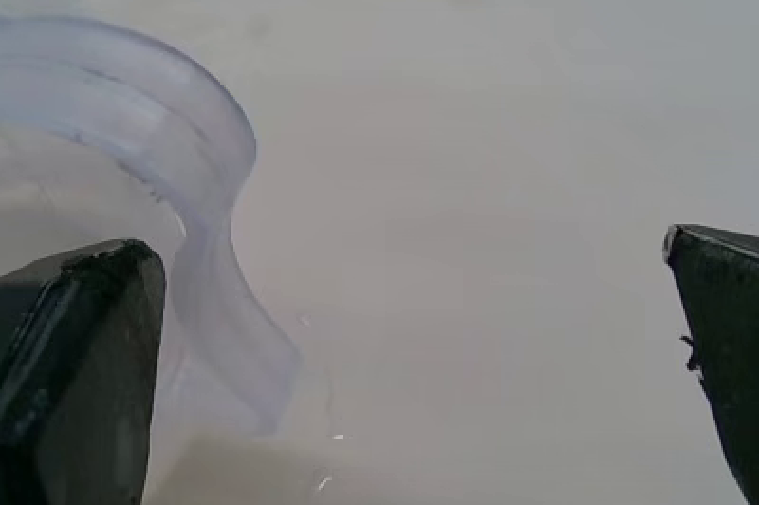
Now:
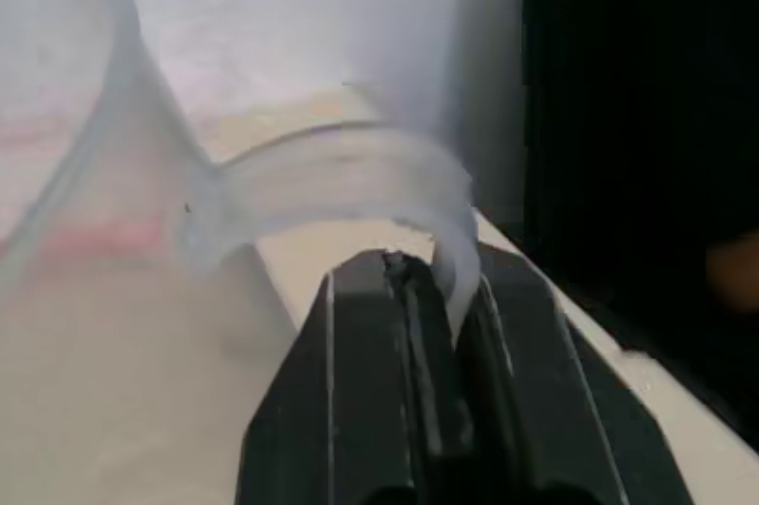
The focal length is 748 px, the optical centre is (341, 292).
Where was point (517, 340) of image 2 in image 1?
on the gripper
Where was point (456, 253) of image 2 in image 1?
moved
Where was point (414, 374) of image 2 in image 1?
on the gripper
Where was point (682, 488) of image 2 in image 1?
on the gripper
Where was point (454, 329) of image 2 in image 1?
on the gripper
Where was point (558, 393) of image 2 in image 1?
on the gripper
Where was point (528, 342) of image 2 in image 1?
on the gripper
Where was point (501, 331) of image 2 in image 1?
on the gripper
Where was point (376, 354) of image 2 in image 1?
on the gripper
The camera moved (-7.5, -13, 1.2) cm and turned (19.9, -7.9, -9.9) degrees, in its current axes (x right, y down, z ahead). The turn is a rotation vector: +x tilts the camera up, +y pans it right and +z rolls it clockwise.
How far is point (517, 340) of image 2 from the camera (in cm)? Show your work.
Match in image 1: it moves with the camera, so can't triangulate
Depth by eye ≈ 6.6 cm
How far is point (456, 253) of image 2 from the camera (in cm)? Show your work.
Match in image 1: it moved, so can't triangulate
Depth by eye ≈ 7.3 cm
